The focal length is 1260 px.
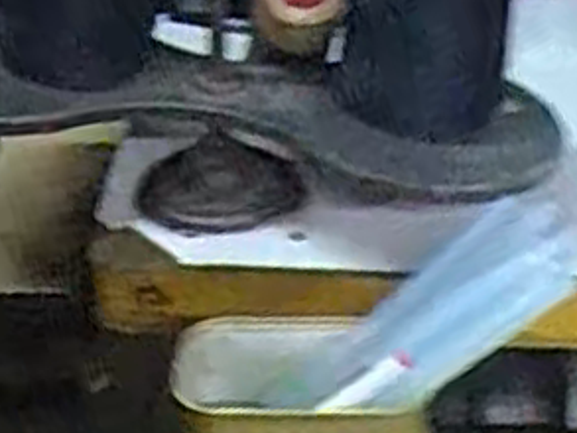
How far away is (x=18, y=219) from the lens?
67.0 cm

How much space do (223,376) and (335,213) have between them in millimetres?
110

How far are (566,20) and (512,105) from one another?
0.16 m

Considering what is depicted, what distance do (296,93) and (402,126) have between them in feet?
0.17

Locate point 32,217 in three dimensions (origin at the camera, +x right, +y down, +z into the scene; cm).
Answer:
(-13.4, 0.1, 66.7)

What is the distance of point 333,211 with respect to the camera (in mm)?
596

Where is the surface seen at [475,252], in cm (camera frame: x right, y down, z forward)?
(7.0, 1.4, 47.1)

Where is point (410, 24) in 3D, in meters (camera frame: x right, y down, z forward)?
(0.055, -0.085, 0.570)

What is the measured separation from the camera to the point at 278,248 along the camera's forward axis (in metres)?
0.59

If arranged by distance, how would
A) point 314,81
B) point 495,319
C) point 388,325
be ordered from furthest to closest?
1. point 314,81
2. point 388,325
3. point 495,319

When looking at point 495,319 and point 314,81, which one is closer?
point 495,319

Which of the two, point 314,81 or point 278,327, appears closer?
point 278,327

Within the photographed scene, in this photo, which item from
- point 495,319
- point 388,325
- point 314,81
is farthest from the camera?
point 314,81

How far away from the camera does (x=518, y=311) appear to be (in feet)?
1.49

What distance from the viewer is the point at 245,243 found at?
0.60 metres

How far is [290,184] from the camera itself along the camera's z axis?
0.61 meters

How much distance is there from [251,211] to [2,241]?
141mm

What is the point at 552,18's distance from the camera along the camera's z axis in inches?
28.41

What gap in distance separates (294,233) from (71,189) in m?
0.12

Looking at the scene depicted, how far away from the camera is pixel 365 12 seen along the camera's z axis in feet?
1.88

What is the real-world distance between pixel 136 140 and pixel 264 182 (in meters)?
0.09

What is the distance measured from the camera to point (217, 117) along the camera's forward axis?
1.965ft
